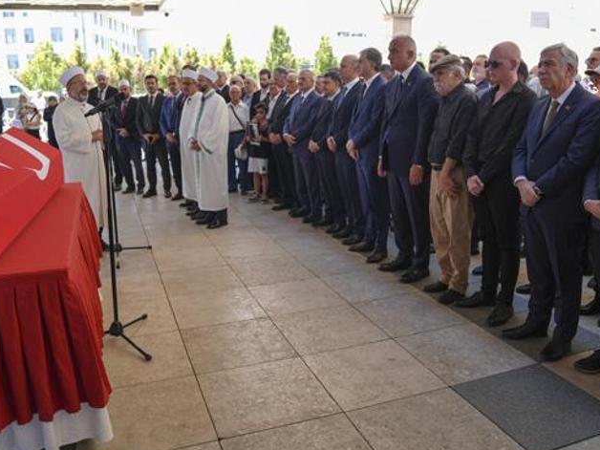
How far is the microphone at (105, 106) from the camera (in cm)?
359.8
